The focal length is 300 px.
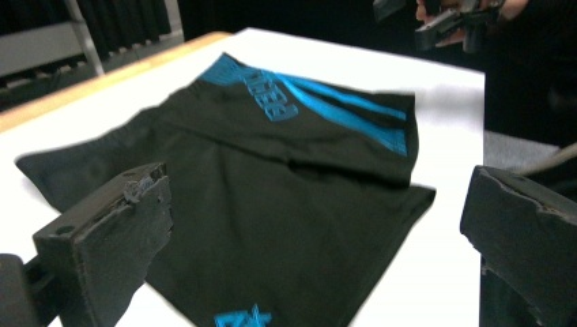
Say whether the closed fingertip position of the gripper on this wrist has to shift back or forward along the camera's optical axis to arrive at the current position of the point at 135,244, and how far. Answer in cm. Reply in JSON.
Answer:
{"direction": "back", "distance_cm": 4.3}

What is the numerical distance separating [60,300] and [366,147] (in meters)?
0.283

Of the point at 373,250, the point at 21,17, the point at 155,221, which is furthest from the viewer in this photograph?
the point at 21,17

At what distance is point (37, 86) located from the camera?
176.1 cm

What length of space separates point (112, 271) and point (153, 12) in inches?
100.76

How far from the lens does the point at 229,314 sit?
190 millimetres

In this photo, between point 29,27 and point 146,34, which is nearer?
point 29,27

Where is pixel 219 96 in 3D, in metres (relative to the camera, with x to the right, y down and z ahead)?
(-0.096, -0.095, 0.413)

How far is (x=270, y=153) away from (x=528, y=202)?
25.7 cm

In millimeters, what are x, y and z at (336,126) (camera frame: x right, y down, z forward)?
(56, -44, 346)

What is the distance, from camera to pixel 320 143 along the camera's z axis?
31.5cm

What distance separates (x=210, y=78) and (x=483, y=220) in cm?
43.4

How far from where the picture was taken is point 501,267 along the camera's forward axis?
7.4 cm

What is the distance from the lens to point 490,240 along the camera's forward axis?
7.7 cm

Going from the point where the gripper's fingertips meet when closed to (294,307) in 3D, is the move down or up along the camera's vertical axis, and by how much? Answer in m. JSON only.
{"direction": "down", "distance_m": 0.087}

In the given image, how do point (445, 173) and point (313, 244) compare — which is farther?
point (445, 173)

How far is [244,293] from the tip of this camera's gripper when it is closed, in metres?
0.126

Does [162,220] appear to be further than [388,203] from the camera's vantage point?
No

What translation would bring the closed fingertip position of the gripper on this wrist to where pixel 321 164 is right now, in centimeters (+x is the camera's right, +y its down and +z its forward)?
(2.3, -0.7, 17.8)

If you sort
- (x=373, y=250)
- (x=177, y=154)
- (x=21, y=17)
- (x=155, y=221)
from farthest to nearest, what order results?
(x=21, y=17)
(x=177, y=154)
(x=373, y=250)
(x=155, y=221)

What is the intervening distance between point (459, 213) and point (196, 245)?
0.233m

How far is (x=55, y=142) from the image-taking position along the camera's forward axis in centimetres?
33.3

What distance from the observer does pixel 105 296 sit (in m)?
0.061

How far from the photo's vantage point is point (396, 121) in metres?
0.382

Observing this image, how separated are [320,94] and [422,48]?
0.145 m

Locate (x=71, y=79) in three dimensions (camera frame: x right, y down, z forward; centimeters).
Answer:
(-136.5, -52.8, 184.0)

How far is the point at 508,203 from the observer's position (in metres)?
0.072
